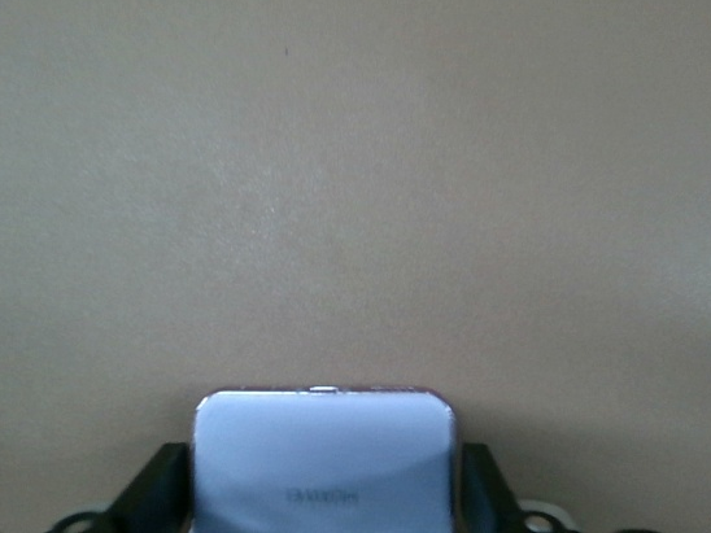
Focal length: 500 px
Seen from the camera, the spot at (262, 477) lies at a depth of 12 centimetres.
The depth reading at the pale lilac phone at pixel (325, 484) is 12 centimetres.
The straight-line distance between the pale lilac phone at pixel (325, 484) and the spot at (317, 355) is 5 centimetres.
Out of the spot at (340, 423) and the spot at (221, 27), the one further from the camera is the spot at (221, 27).
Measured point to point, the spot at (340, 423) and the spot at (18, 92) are 16 centimetres apart.
